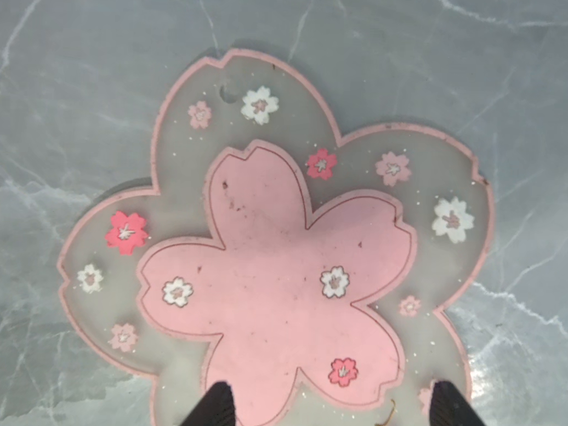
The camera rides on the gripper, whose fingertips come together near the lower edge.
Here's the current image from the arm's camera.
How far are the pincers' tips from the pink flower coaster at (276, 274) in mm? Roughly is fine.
51 millimeters

